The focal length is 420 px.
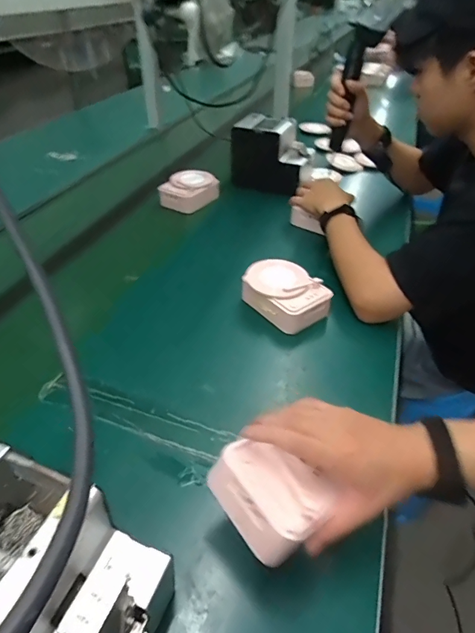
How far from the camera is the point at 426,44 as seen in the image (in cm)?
61.8

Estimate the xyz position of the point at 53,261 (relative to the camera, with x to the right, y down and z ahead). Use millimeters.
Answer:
(-393, -118, 891)

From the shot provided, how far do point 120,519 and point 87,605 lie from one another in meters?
0.154

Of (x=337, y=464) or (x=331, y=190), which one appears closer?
(x=337, y=464)

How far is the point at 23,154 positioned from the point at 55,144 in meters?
0.102

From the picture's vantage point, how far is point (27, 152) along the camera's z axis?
1.205m

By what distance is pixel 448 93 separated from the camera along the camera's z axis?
613 millimetres

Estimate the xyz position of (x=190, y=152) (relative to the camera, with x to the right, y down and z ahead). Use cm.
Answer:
(-11.5, -40.4, 103.1)

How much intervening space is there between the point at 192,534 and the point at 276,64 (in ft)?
3.825

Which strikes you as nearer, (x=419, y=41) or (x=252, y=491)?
(x=252, y=491)

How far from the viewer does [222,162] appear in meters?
1.029

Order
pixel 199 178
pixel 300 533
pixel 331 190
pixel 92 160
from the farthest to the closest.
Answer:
pixel 92 160, pixel 199 178, pixel 331 190, pixel 300 533

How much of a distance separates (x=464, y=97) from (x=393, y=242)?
0.473m

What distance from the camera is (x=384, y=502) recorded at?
361mm

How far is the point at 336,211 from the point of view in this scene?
2.534 feet

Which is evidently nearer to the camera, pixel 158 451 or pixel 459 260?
pixel 158 451

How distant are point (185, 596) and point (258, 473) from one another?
0.445ft

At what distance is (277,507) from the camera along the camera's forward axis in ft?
1.148

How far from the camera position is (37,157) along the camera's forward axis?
1.224 metres

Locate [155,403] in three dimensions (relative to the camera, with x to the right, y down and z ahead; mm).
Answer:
(-107, 113, 544)

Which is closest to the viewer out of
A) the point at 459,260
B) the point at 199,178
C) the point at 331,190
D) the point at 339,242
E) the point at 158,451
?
the point at 158,451

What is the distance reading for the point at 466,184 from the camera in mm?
730

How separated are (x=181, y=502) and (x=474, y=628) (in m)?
1.117
